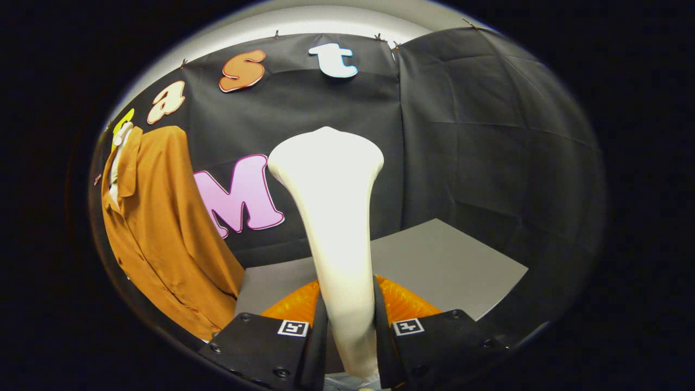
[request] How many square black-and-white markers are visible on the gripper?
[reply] Two markers
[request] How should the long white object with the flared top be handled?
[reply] Grip its narrow part firmly and keep it upright.
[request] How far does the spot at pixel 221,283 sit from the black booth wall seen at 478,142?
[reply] 0.926 m.
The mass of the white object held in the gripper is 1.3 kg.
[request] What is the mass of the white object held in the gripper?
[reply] 1.3 kg
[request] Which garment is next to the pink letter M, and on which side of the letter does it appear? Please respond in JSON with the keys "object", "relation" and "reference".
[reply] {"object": "brown shirt", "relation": "to the left of", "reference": "pink letter M"}
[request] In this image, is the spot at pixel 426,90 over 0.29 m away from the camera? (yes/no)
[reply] Yes.
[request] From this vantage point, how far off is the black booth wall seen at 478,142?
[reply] 0.540 m.
